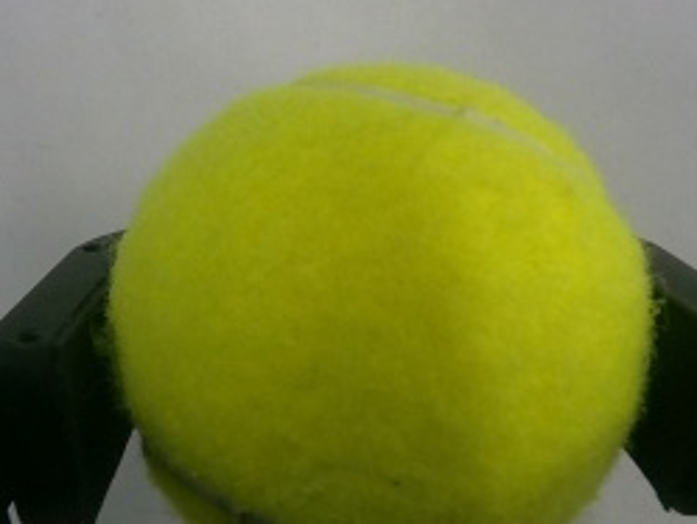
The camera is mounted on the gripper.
By my estimate, the yellow-green tennis ball near column 382, row 323 is 2.4 inches from the camera.
The depth of the point at column 20, row 477 is 2.9 inches.
The point at column 382, row 290 lies at roughly 2.4 inches from the camera.
From the lens, the point at column 653, row 57 is about 5.1 inches away.
Seen from the camera, the point at column 102, row 421 lies at a depth of 3.1 inches.
The actual distance between the point at column 382, row 264 and the yellow-green tennis ball near column 382, row 323 is close to 0.2 inches.
